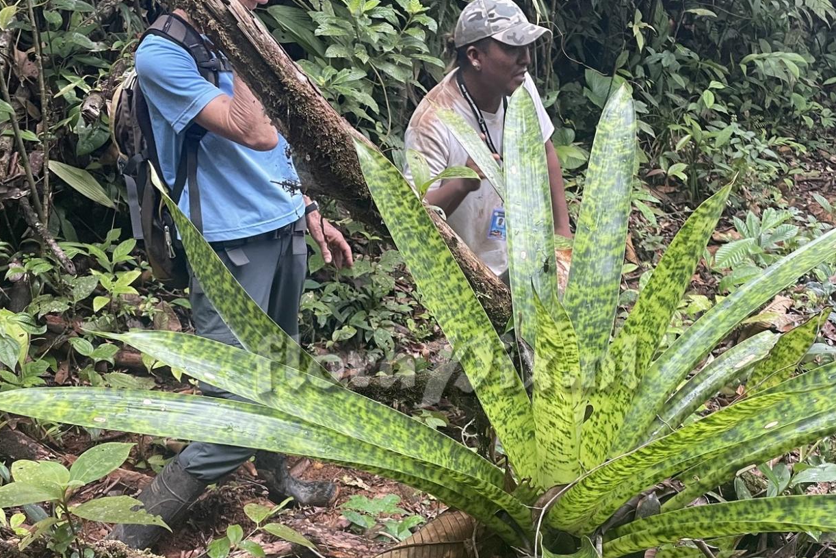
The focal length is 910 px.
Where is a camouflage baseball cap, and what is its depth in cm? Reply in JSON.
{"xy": [495, 22], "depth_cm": 262.9}
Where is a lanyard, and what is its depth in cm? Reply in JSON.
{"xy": [476, 112], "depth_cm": 268.0}
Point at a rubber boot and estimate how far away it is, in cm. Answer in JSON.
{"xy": [161, 505], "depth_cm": 228.6}
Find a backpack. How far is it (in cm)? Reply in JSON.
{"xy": [149, 159], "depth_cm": 229.5}
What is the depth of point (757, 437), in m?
1.291
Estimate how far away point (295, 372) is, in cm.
139.3
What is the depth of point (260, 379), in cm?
137.2
